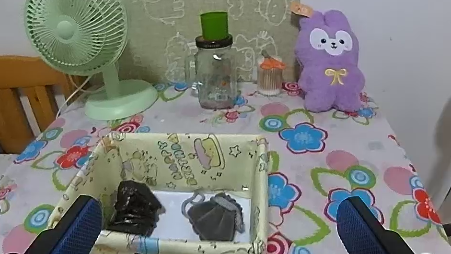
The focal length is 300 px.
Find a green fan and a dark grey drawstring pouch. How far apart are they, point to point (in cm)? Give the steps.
Green fan: at (75, 19), depth ~ 44.7 cm
Dark grey drawstring pouch: at (216, 219), depth ~ 30.4 cm
Offset in the image plane ~ 36.8 cm
Depth offset = 44.7 - 30.4 = 14.3 cm
Total distance = sqrt(offset in the image plane**2 + depth offset**2) = sqrt(36.8**2 + 14.3**2) = 39.5 cm
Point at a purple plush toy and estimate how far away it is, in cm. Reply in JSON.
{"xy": [331, 80], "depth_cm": 53.9}
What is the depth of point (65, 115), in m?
0.629
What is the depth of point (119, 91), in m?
0.641
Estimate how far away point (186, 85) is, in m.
0.721
